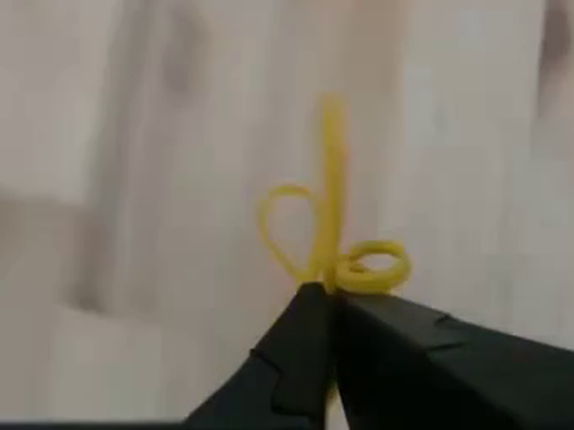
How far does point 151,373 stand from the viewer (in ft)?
0.530

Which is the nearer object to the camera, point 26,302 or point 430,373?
point 430,373

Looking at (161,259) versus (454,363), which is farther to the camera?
(161,259)

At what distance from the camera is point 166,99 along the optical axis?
168mm

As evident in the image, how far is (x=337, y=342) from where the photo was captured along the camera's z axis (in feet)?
0.305

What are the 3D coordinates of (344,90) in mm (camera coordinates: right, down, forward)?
(18, -39, 172)

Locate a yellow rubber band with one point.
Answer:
(324, 242)

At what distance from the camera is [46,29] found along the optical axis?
0.167 m

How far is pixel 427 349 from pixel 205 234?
108 mm

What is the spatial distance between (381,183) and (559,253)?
0.196ft

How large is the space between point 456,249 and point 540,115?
5.1 centimetres

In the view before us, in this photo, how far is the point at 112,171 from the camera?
0.165 meters

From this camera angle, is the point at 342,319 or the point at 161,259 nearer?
the point at 342,319

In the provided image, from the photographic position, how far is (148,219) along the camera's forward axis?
16.5cm

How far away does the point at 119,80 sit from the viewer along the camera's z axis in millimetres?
167

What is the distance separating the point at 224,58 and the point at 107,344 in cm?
9.4

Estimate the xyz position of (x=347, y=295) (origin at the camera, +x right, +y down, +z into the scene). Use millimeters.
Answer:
(11, 14, 97)

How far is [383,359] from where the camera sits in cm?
7.6
